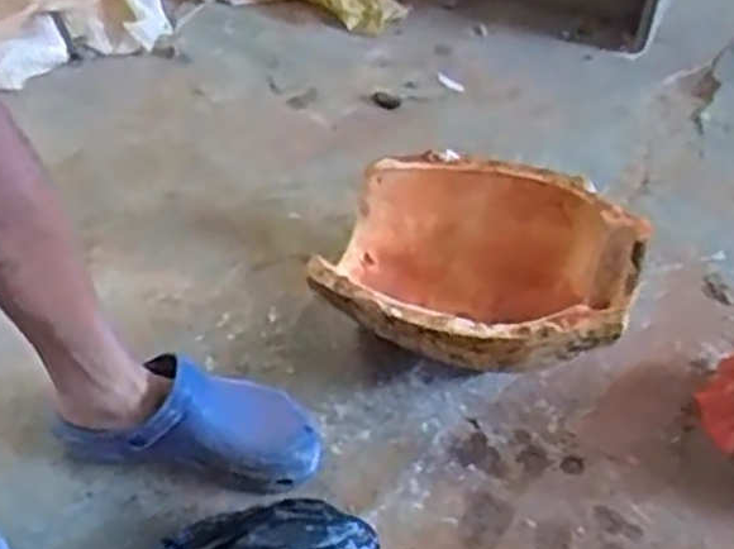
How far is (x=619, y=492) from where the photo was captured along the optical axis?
926mm

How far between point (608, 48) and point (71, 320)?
43.13 inches

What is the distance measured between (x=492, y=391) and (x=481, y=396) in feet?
0.047

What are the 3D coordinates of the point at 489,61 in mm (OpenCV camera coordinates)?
(190, -330, 1480)

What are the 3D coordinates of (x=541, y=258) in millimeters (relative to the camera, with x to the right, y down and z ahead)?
(200, -18, 1083)

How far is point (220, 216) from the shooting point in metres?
1.250

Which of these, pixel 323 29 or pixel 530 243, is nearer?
pixel 530 243

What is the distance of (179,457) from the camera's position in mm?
953

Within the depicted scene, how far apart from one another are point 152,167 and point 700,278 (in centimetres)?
71.4

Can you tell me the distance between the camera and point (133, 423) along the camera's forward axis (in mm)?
892

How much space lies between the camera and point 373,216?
1157 mm

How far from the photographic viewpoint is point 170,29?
1513mm

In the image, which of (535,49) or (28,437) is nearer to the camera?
(28,437)

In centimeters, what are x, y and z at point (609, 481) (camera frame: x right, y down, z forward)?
(24.7, 21.1, 94.8)

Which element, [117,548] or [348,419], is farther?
[348,419]

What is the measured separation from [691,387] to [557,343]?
17.7 cm

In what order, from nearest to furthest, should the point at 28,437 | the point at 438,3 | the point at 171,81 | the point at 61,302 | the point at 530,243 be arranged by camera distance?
the point at 61,302, the point at 28,437, the point at 530,243, the point at 171,81, the point at 438,3

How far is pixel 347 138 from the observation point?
1346 mm

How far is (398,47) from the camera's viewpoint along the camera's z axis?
4.971 ft

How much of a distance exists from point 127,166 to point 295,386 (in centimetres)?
43.1

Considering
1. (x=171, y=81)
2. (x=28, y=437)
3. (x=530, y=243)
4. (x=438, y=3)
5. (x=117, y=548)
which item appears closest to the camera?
(x=117, y=548)

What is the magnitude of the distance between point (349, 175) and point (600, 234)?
1.282 feet

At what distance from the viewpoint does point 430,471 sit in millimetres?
949
